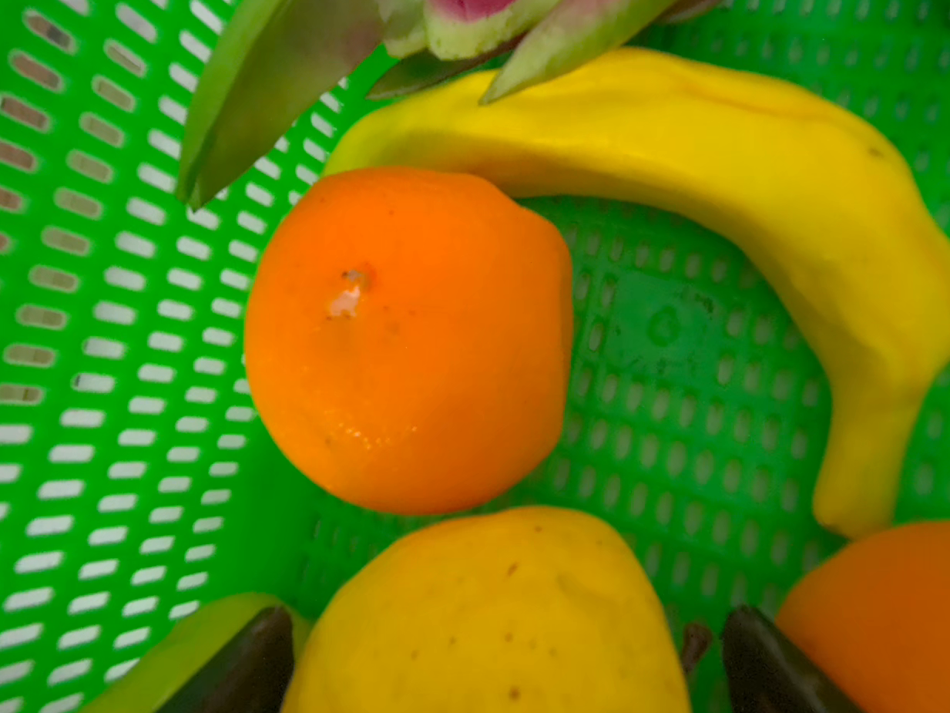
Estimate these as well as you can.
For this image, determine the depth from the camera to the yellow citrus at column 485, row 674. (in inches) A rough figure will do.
Looks like 3 in.
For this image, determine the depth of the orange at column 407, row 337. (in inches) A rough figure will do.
Looks like 4 in.
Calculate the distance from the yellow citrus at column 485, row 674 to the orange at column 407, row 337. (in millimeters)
It's about 51 mm.
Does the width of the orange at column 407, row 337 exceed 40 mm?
yes
